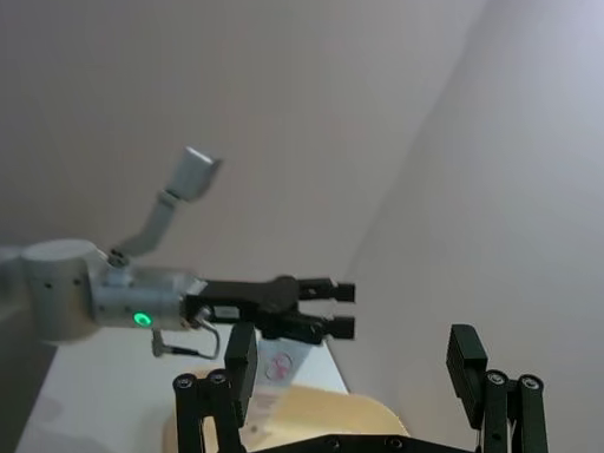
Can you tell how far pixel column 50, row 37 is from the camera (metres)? 0.688 m
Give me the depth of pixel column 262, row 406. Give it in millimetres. 595 mm
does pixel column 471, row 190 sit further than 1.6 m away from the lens no
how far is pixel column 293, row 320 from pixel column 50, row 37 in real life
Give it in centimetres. 56.9 cm
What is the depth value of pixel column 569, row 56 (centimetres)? 61.5 cm
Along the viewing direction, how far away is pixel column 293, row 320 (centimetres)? 41.4 cm
